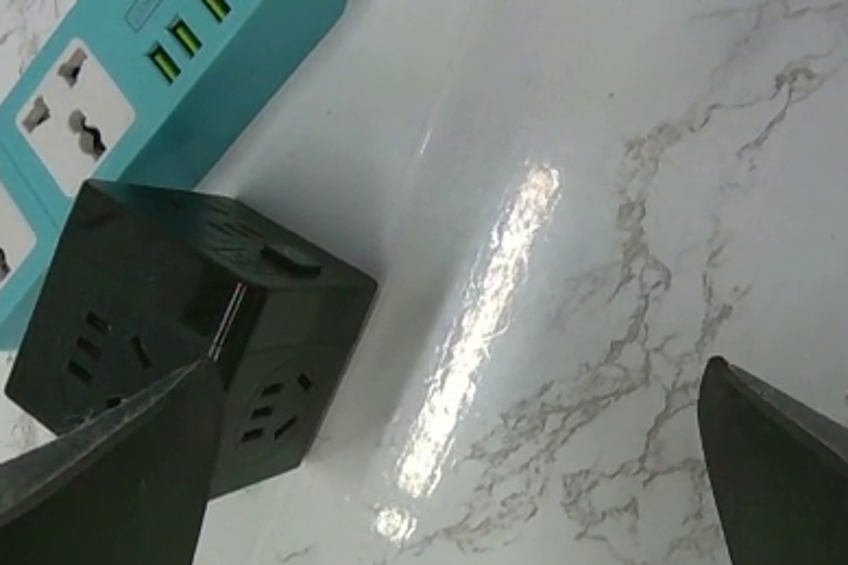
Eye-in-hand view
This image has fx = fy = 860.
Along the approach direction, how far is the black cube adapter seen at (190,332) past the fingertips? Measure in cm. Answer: Approximately 3.0 centimeters.
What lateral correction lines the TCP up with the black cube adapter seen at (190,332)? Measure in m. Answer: 0.059 meters left.
